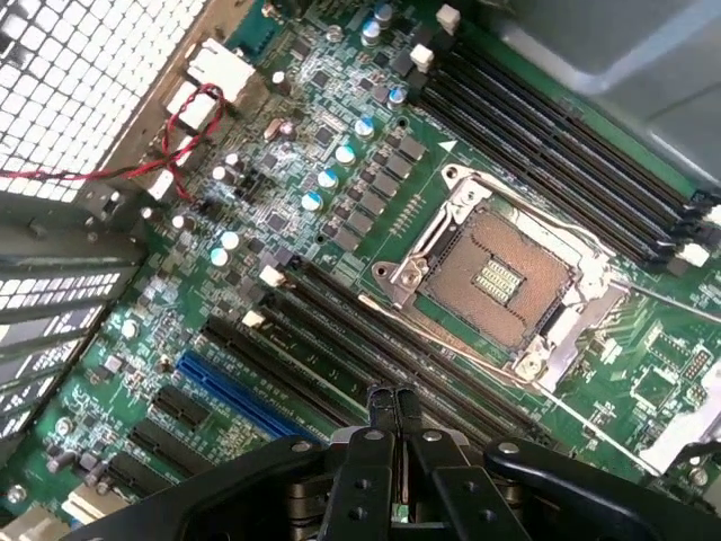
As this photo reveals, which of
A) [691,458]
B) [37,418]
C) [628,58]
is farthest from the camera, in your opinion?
[37,418]

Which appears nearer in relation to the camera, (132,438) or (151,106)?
(151,106)

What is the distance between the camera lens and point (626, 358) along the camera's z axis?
0.209 meters

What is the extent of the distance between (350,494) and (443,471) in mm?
21

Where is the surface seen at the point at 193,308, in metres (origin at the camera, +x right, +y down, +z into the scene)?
(-0.080, 0.016, 0.212)

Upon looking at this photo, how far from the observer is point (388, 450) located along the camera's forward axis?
0.103 meters

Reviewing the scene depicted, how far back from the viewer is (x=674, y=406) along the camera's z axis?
0.685ft

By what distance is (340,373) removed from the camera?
8.25 inches

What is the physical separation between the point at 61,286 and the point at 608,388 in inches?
9.38

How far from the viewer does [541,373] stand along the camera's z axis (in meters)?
0.205

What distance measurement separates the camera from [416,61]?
0.189m

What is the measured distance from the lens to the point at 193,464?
0.210 meters

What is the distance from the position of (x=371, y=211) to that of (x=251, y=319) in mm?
72

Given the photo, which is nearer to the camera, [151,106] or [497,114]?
[151,106]

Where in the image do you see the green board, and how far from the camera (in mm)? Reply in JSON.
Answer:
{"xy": [283, 169], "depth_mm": 209}

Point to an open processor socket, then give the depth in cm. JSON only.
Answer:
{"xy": [507, 276], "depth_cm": 20.8}

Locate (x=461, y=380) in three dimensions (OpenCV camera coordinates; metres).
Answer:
(0.047, 0.049, 0.206)

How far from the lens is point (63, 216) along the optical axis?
17.2 cm

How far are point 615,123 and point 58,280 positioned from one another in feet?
0.795
